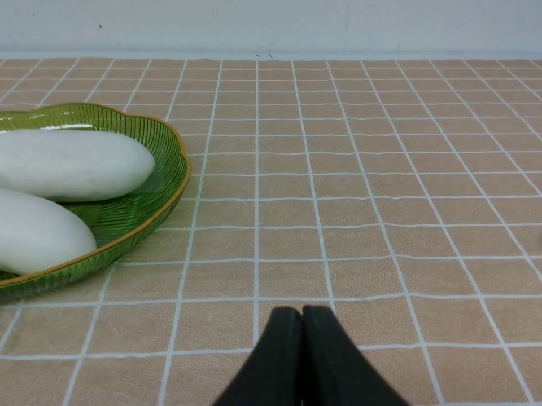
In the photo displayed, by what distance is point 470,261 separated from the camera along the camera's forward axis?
0.35 meters

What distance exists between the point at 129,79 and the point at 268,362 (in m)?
0.60

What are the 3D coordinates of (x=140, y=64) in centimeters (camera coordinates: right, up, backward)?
(-17.0, 18.0, -67.7)

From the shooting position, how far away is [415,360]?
282 millimetres

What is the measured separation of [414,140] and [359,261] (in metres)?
0.20

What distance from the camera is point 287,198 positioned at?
1.379ft

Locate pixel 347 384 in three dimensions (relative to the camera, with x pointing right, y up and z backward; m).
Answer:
(0.012, -0.029, -0.080)

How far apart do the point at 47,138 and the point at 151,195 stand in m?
0.09

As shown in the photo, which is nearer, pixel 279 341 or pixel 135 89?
pixel 279 341

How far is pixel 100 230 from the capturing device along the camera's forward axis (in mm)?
381

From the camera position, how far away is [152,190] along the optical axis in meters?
0.41

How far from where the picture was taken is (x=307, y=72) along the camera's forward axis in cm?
66.6

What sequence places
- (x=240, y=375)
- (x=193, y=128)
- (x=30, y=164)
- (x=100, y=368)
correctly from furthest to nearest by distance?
(x=193, y=128), (x=30, y=164), (x=100, y=368), (x=240, y=375)

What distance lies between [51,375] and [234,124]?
32.3 cm

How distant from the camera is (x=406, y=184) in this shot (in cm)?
43.8

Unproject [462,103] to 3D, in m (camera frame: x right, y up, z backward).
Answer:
(0.219, 0.114, -0.584)

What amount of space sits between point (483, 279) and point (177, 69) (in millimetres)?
476

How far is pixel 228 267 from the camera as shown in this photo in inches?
13.72

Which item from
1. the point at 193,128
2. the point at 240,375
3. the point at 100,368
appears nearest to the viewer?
the point at 240,375

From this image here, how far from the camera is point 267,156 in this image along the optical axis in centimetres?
47.8

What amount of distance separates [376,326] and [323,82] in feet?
1.33

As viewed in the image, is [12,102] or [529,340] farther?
[12,102]

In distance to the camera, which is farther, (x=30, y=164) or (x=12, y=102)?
(x=12, y=102)
